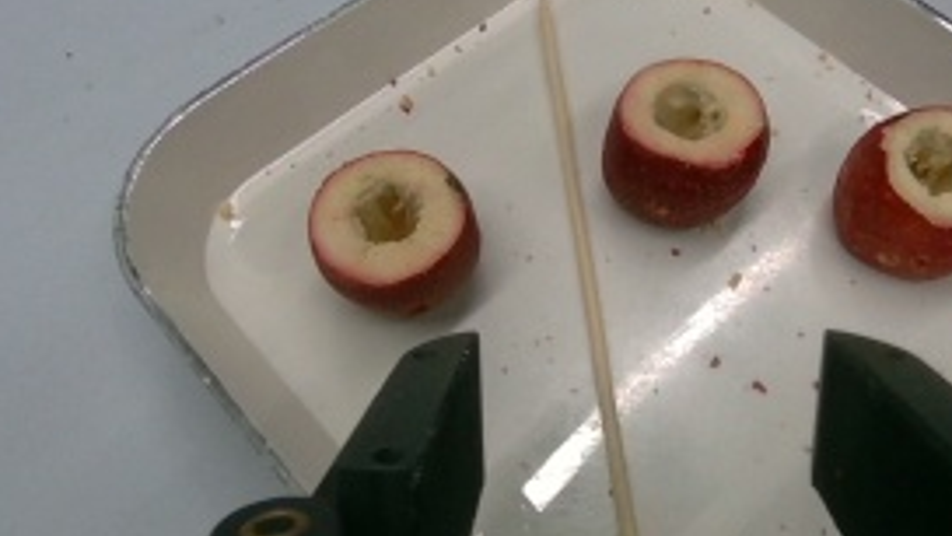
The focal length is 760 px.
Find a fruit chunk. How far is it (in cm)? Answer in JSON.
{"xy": [393, 222], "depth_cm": 13.8}
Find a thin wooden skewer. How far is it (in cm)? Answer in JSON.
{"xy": [624, 506], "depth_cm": 12.8}
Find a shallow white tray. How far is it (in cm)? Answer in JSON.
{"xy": [414, 75], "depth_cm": 16.7}
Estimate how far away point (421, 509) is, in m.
0.07
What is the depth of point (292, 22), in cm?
17.7
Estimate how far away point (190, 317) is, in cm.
13.3
